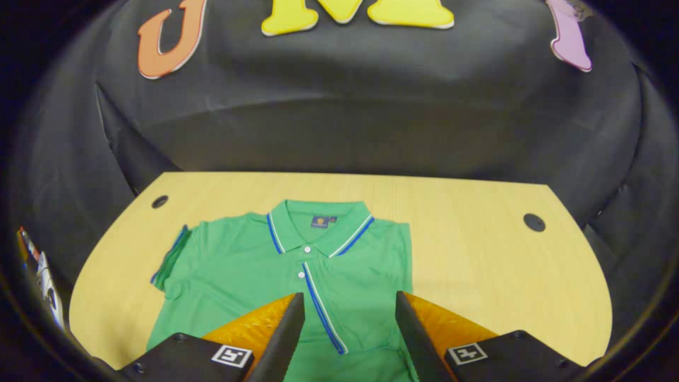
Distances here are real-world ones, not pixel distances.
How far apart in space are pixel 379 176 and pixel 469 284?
1.045 feet

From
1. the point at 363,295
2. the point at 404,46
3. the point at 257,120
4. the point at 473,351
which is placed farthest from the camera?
the point at 257,120

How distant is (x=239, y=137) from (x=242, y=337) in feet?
1.564

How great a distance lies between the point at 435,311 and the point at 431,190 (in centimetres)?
36.9

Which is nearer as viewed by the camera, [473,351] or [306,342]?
[473,351]

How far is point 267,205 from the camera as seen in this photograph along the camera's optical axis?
1.391 ft

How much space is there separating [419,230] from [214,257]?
1.097ft

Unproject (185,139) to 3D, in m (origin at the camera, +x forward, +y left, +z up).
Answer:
(0.481, 0.402, 0.157)

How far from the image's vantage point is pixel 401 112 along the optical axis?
38.9cm

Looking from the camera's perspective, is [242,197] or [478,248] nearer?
[478,248]

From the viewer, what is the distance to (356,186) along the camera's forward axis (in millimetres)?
465

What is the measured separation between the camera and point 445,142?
0.413 meters

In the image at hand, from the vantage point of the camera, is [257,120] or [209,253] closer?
[209,253]

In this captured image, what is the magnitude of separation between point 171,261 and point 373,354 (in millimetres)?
353

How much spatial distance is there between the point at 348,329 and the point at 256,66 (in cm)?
50.5

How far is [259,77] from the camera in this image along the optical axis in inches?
14.73

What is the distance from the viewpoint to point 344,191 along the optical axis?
45.1 centimetres

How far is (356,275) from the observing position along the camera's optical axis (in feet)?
0.912

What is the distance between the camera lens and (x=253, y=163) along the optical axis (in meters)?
0.513

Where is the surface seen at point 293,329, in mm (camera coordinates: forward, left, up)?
(110, 28, -93)

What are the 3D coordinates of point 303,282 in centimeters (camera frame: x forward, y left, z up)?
(27.0, 4.8, -13.4)

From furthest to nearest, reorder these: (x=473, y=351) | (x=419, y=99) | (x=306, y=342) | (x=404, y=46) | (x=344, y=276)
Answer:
(x=419, y=99) → (x=404, y=46) → (x=344, y=276) → (x=306, y=342) → (x=473, y=351)

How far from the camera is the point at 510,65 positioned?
266mm
